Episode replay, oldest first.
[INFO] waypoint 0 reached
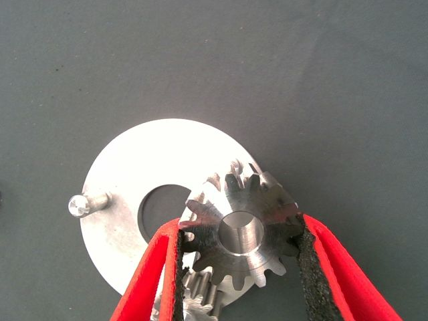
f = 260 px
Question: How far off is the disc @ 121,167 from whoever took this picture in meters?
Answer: 0.175 meters

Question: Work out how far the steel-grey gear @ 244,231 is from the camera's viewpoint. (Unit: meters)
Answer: 0.088 meters

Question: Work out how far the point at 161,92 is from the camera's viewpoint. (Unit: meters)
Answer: 0.173 meters

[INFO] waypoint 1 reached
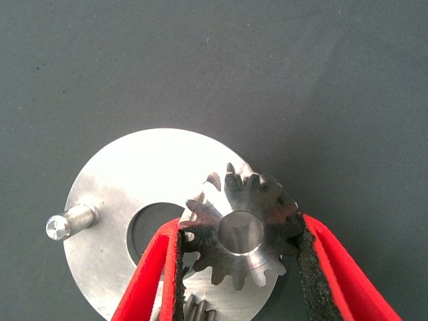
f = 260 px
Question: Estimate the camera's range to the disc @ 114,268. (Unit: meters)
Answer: 0.159 meters

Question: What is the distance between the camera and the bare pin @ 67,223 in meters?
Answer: 0.136 meters

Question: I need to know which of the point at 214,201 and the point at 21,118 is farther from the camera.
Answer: the point at 21,118

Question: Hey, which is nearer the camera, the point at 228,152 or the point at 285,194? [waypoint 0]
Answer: the point at 285,194

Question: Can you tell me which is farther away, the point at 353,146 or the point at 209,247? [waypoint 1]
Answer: the point at 353,146

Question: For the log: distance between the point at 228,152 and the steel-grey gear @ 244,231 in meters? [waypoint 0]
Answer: 0.084 meters

